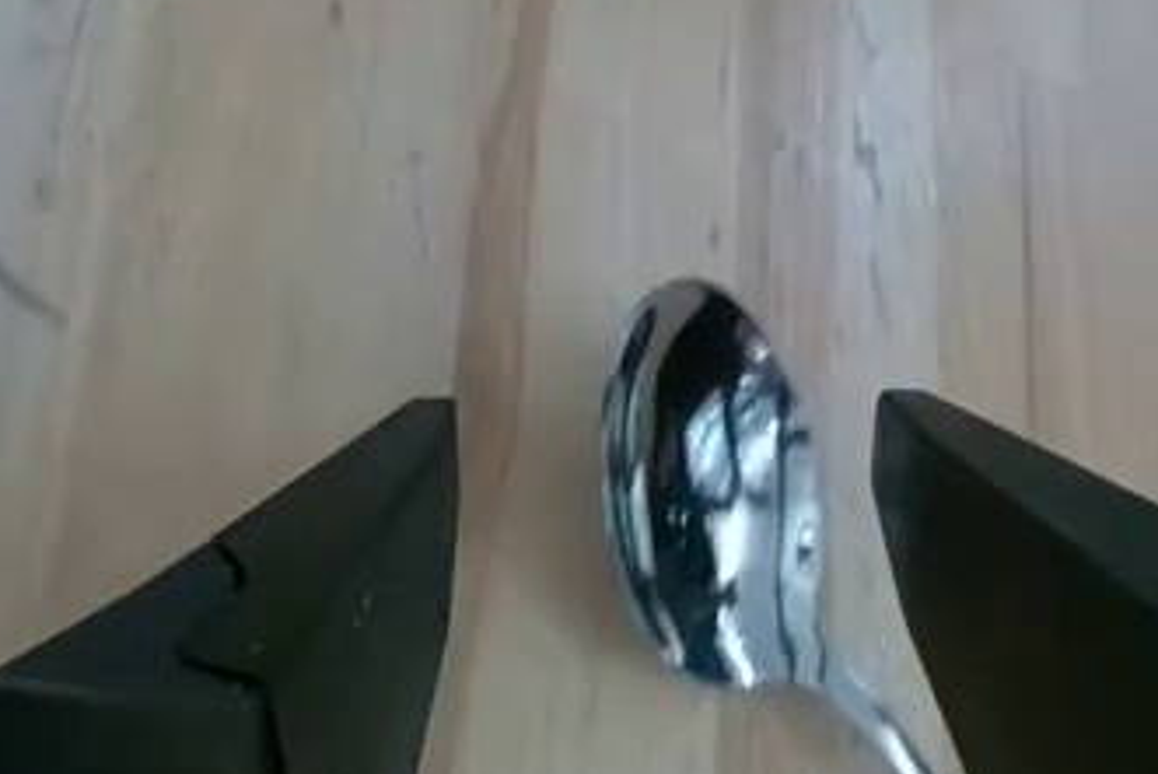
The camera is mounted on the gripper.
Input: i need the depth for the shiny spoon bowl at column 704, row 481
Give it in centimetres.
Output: Roughly 14.6 cm from the viewpoint.
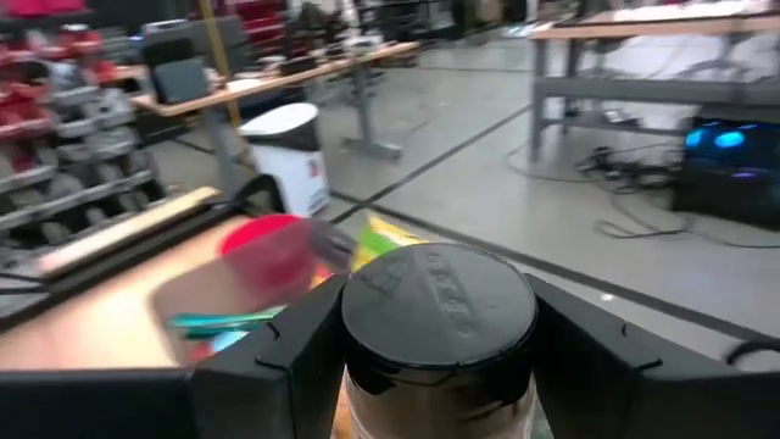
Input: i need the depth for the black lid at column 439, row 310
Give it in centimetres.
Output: Roughly 8.6 cm from the viewpoint.
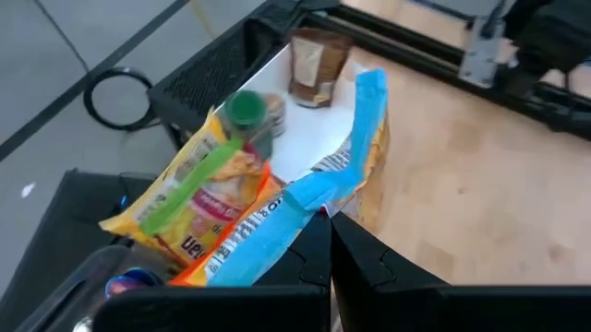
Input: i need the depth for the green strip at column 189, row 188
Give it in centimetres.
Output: Roughly 24.5 cm from the viewpoint.
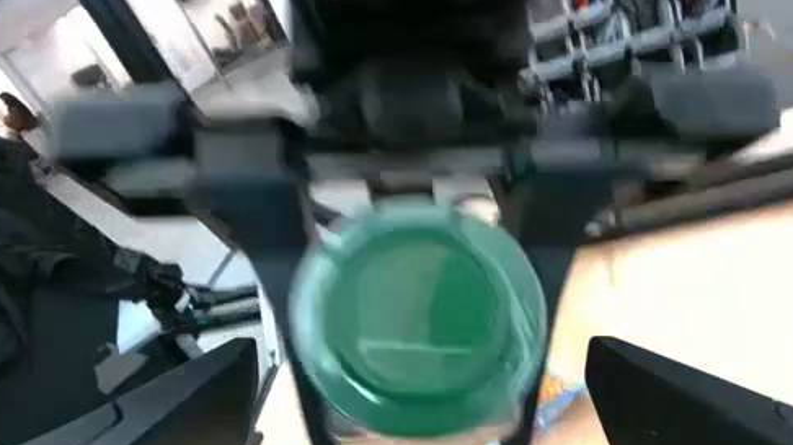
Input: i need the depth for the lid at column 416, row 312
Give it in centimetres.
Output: Roughly 9.5 cm from the viewpoint.
